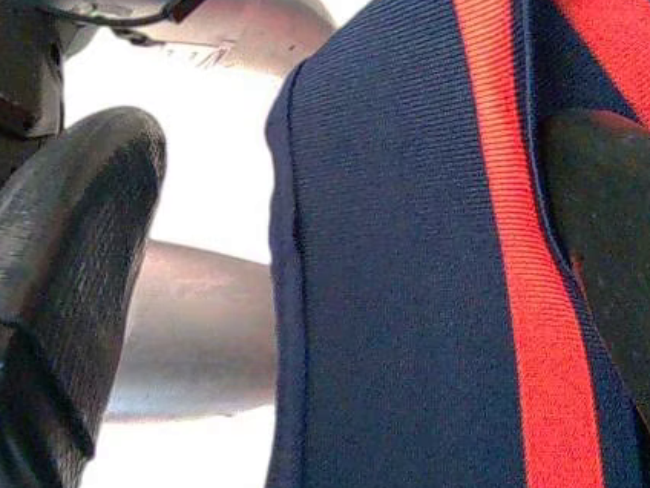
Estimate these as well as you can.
### How far does the striped garment @ (439,307) lie from the point of view of this shot, in mm? A rough figure will do. Number only.
114

### Depth reading at the spot at (462,350), in mm? A rough figure will do. Number only.
109

### Please determine whether the spot at (85,240) is closer to the camera than the spot at (555,280).
yes

### What is the distance between the camera and the spot at (509,194), in mm? A rough figure will do. Number only.
107

